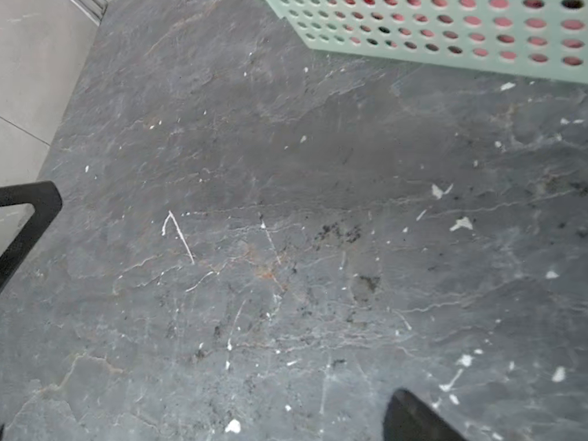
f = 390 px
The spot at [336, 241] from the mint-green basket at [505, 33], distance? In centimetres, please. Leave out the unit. 15.2
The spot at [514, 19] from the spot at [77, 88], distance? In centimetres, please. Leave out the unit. 61.7
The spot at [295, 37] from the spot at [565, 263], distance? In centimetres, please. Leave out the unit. 27.2
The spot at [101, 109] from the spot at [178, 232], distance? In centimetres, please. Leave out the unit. 28.7
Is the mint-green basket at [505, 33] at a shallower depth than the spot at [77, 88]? Yes.
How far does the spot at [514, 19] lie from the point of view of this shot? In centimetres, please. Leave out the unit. 23.4
